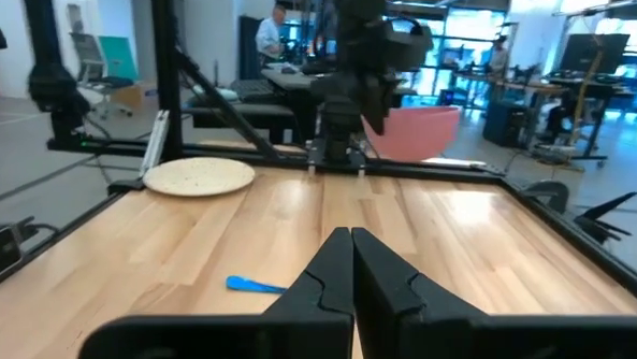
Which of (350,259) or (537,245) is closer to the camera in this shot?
(350,259)

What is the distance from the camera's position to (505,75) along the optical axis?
500.0 centimetres

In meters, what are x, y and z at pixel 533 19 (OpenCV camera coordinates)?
(3.082, -2.287, 4.947)

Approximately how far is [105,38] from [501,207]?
220.34 inches

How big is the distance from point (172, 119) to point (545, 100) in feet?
16.785

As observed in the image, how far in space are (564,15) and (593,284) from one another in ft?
19.125

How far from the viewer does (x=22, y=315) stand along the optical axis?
1.079ft

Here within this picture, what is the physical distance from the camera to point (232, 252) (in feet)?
1.498

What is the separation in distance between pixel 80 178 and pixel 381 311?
10.925ft

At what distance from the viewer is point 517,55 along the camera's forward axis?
5098mm

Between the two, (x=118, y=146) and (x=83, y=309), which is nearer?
(x=83, y=309)

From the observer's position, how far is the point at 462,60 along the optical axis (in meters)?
5.279

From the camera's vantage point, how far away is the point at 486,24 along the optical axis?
16.897 ft

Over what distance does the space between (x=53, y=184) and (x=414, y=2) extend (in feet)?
17.540

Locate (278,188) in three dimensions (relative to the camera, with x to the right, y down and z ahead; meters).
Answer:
(-0.076, 0.018, 0.671)

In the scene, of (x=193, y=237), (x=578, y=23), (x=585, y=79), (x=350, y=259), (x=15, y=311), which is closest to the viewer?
(x=350, y=259)

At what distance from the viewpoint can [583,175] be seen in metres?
3.742

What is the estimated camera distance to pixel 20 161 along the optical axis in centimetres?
301.4

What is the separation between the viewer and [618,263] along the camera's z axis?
472 mm

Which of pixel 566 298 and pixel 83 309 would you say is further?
pixel 566 298

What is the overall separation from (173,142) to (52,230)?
0.353 metres

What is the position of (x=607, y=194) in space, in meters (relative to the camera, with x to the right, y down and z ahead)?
(2.745, 0.138, 3.250)

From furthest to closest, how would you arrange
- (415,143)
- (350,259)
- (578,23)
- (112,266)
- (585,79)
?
(578,23) > (585,79) > (415,143) > (112,266) > (350,259)
